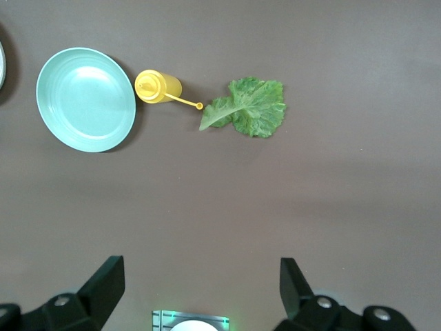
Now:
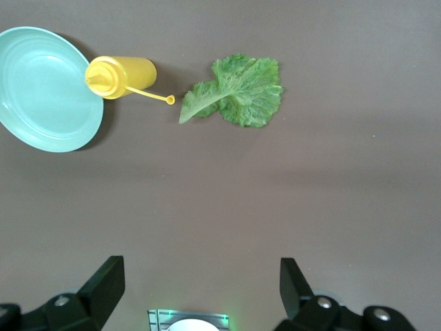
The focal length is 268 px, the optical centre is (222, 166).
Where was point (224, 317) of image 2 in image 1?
[225, 320]
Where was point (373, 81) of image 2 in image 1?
[360, 103]
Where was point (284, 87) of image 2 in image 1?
[287, 105]
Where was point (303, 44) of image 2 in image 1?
[303, 71]
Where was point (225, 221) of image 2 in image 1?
[232, 222]
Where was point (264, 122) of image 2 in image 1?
[269, 133]
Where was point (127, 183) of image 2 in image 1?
[147, 183]
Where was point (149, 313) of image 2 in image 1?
[153, 314]
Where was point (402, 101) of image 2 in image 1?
[384, 121]
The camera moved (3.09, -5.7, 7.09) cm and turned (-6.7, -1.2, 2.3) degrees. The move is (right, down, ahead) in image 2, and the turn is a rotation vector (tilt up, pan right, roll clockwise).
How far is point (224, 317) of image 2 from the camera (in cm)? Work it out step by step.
Same point in image 1: (225, 320)
Lens distortion: small
With the camera's turn undone = (225, 320) rotated by (6.7, 1.2, -2.3) degrees = (236, 281)
Disparity in y = 281 - 317 = -36 px
Pixels from centre = 281 - 166 = 115 px
Depth = (focal length * move down - pixels from centre * move ahead) / disparity = (268 * (-5.7) - 115 * 7.09) / (-36) = (-1527.6 - 815.35) / (-36) = -2342.95 / (-36) = 65.1 cm
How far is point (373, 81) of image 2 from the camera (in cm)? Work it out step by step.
Same point in image 1: (360, 103)
Lens distortion: small
With the camera's turn undone = (360, 103) rotated by (6.7, 1.2, -2.3) degrees = (369, 62)
Disparity in y = 62 - 81 = -19 px
Pixels from centre = 62 - 166 = -104 px
Depth = (focal length * move down - pixels from centre * move ahead) / disparity = (268 * (-5.7) - (-104) * 7.09) / (-19) = (-1527.6 - (-737.36)) / (-19) = -790.24 / (-19) = 41.6 cm
